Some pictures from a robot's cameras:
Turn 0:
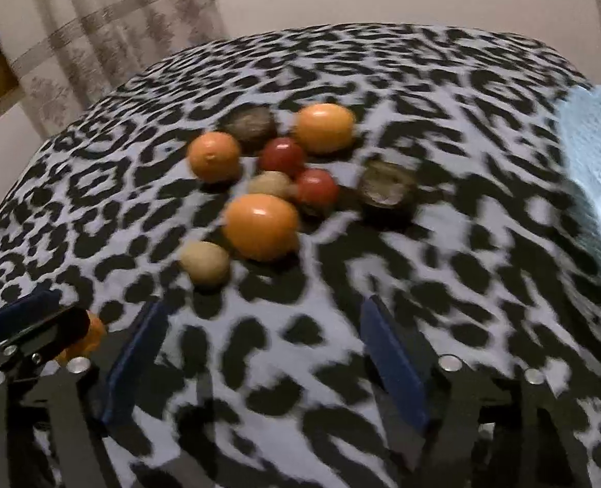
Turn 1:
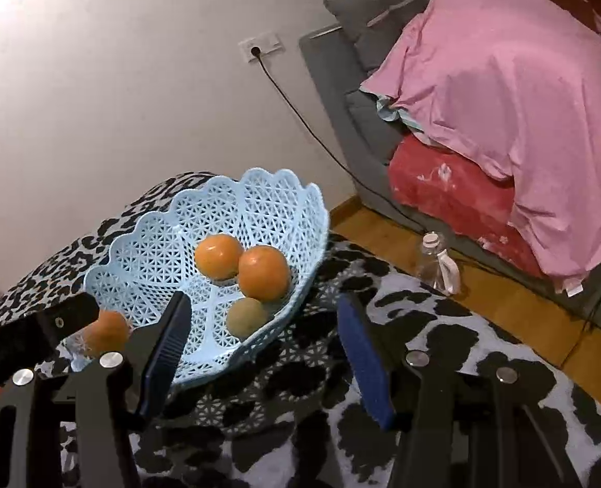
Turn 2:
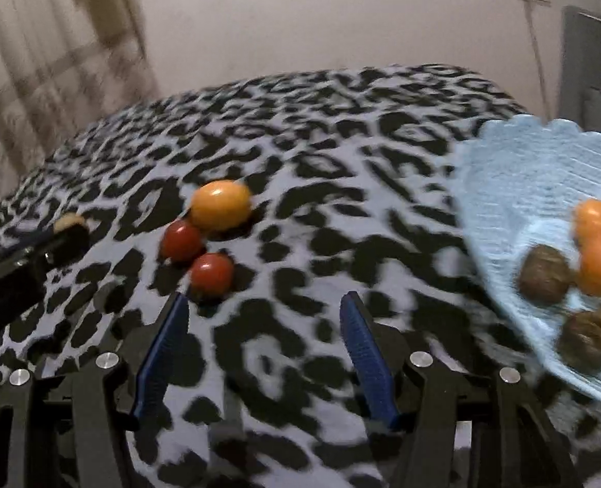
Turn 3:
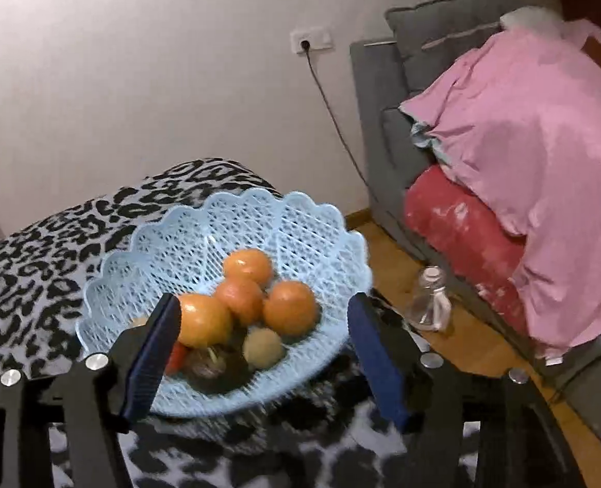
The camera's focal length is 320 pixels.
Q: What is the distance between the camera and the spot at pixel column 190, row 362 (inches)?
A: 7.2
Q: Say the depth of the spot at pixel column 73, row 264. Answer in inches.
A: 13.0
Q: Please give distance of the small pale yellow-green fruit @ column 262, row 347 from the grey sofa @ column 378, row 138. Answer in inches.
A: 49.3
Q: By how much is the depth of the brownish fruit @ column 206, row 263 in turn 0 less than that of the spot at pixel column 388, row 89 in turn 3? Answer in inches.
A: 40.1
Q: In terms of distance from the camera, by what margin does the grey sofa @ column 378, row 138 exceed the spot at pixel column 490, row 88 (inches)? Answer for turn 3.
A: 16.8
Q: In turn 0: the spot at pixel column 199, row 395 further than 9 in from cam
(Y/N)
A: N.
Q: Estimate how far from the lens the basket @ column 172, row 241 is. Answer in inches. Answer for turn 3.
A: 11.3
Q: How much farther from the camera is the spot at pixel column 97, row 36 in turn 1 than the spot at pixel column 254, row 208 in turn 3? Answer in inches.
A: 19.9
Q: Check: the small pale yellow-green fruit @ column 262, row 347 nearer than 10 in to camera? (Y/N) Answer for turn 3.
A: Y.
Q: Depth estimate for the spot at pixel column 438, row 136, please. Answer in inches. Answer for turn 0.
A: 8.4
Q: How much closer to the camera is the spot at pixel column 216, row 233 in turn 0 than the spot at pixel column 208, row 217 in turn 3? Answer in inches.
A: 3.9
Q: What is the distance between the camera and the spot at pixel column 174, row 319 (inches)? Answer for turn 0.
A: 6.5
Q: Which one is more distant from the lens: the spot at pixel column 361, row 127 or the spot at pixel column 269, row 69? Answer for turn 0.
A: spot at pixel column 269, row 69
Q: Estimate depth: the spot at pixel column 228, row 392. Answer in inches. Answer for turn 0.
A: 5.4
